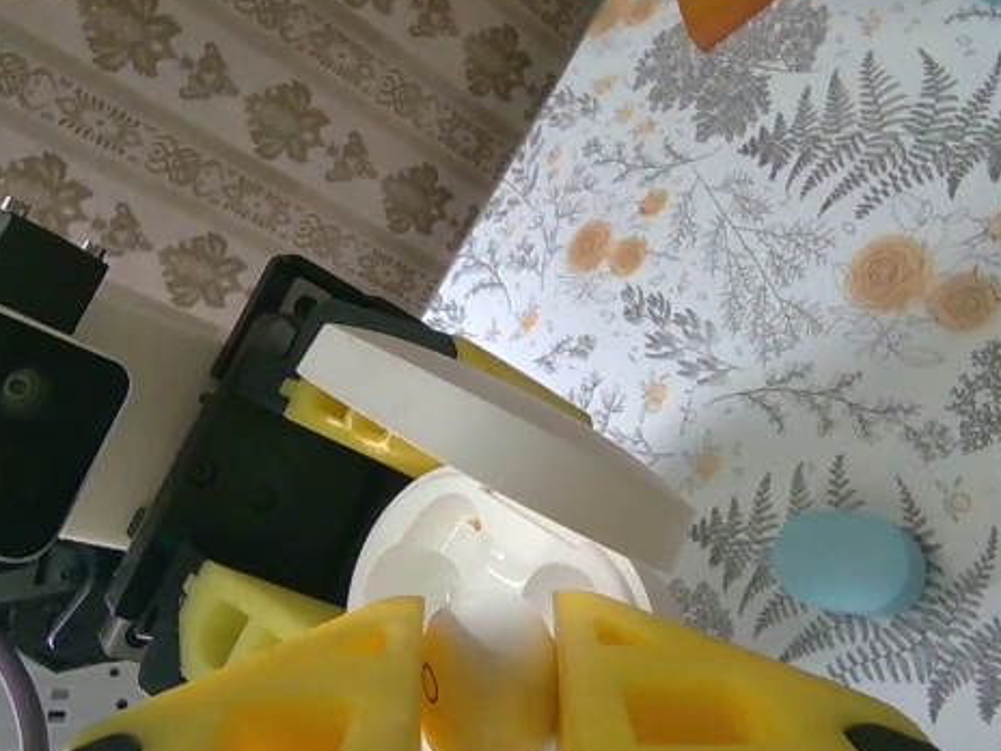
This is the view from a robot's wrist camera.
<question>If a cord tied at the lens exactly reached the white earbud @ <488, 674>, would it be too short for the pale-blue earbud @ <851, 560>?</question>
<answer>yes</answer>
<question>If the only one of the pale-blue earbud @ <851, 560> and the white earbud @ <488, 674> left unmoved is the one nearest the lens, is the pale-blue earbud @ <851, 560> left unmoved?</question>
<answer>no</answer>
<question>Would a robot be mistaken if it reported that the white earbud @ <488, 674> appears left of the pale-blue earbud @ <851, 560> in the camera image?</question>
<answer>no</answer>
